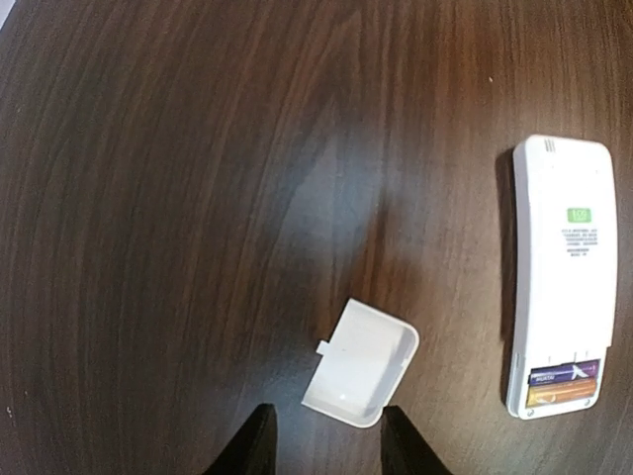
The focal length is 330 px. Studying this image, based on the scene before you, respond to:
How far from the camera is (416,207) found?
0.15m

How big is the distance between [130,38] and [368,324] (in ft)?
0.78

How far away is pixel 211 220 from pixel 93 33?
195 mm

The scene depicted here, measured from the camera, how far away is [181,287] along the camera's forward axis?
16.3cm

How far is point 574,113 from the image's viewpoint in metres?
0.14

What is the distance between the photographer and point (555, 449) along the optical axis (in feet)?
0.45

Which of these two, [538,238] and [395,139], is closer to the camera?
[538,238]

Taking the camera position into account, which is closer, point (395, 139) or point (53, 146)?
point (395, 139)

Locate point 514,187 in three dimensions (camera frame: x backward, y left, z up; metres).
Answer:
(-0.144, -0.093, 0.029)

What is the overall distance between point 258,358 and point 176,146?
4.74 inches

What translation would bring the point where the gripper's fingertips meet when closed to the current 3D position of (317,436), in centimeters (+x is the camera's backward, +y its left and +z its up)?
(-6.1, 0.5, -4.5)

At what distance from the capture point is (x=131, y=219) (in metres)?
0.17

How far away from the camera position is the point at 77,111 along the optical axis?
176mm

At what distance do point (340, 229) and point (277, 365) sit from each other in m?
0.07

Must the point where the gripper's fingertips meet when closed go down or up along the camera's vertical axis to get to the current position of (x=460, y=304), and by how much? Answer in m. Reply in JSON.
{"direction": "up", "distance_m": 0.026}

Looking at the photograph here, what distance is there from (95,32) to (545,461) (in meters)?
0.42

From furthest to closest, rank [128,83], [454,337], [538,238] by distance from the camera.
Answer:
[128,83], [454,337], [538,238]

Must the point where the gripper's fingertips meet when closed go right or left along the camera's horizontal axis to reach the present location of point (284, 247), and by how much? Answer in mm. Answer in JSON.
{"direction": "left", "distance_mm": 20}

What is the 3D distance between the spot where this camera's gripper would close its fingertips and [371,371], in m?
0.05

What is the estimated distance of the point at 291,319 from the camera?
15.6 centimetres

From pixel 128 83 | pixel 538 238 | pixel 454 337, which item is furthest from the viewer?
pixel 128 83

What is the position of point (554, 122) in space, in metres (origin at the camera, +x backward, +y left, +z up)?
(-0.141, -0.123, 0.067)

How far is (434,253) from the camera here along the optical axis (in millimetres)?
148

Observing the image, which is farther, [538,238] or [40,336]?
[40,336]

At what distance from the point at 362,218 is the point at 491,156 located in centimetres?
7.1

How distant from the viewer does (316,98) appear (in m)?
0.16

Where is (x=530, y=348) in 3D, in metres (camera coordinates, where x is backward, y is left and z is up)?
(-0.128, -0.094, -0.046)
